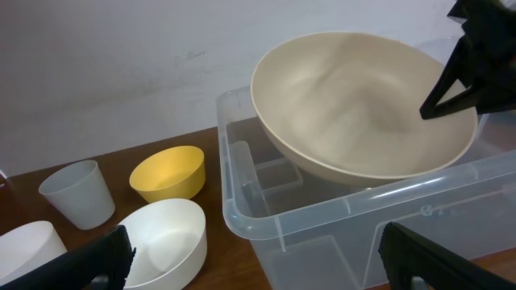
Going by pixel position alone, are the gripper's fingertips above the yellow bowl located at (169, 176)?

No.

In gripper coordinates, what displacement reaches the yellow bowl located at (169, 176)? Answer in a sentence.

In the gripper's frame, the offset from the fingertips to the yellow bowl located at (169, 176) is 153 mm left, 171 mm down and 307 mm forward.

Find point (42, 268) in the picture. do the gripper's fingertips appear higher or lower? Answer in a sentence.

The gripper's fingertips are higher in the picture.

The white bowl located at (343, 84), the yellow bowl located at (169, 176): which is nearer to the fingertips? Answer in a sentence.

Between the white bowl located at (343, 84) and the yellow bowl located at (169, 176), my fingertips are closest to the white bowl.

